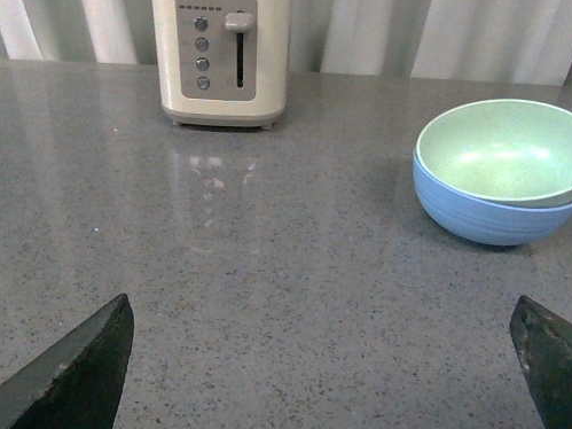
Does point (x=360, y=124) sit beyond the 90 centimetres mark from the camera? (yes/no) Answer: No.
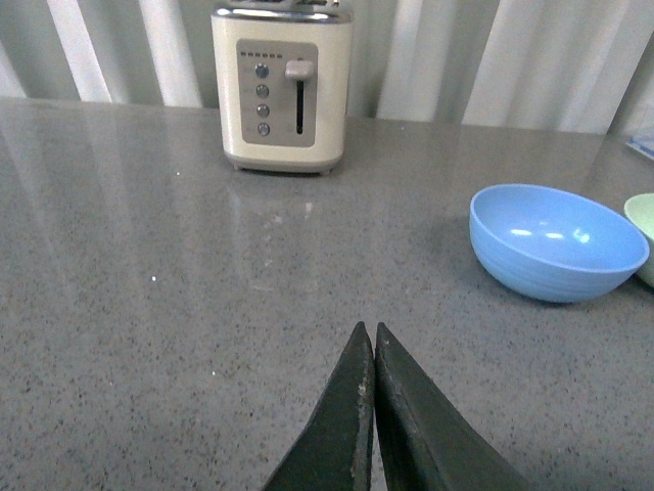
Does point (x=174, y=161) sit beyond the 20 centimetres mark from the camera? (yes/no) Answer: Yes.
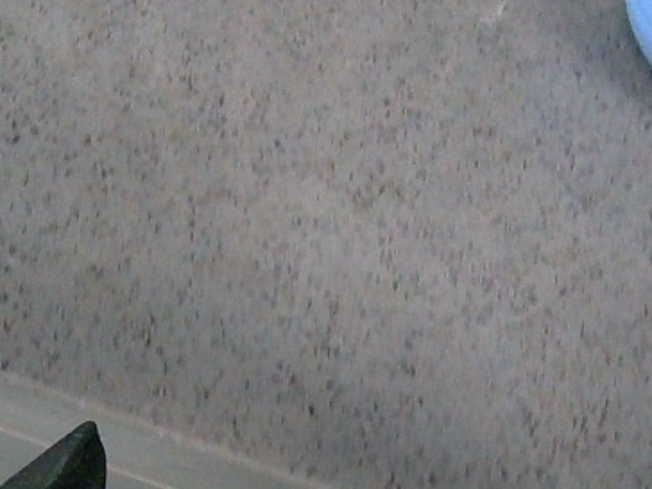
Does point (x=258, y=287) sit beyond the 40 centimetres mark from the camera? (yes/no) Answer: No.
